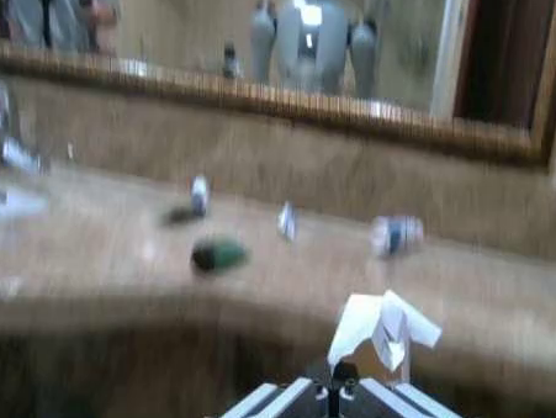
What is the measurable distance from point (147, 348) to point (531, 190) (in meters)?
0.691

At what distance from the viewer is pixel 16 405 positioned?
1.406 ft

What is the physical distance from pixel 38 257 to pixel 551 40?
2.691 ft

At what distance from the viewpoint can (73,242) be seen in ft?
1.696

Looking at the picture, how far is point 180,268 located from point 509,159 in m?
0.600

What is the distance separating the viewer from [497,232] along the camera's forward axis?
0.735 meters

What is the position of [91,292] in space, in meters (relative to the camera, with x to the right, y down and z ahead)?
(-0.182, 0.062, 0.406)

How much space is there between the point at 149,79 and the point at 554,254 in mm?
820

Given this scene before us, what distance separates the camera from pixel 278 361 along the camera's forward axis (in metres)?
0.362

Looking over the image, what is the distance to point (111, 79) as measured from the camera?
33.43 inches

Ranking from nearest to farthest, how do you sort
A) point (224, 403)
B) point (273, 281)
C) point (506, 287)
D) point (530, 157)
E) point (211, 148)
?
point (224, 403), point (273, 281), point (506, 287), point (530, 157), point (211, 148)

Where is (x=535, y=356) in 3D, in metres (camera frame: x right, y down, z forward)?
(0.263, 0.113, 0.385)

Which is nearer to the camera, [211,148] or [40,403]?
[40,403]

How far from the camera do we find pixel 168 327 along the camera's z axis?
38.2 centimetres

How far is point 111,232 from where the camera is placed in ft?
1.851

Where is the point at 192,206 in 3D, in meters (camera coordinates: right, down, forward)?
(-0.148, -0.002, 0.721)

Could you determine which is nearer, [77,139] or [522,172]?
[522,172]

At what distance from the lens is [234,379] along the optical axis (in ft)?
1.218

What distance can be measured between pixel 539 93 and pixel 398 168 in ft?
0.854

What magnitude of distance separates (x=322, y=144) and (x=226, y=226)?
9.34 inches

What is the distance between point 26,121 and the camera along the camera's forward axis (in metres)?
0.905

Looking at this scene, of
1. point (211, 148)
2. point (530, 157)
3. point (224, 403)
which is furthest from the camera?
point (211, 148)

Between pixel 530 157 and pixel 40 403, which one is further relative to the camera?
pixel 530 157
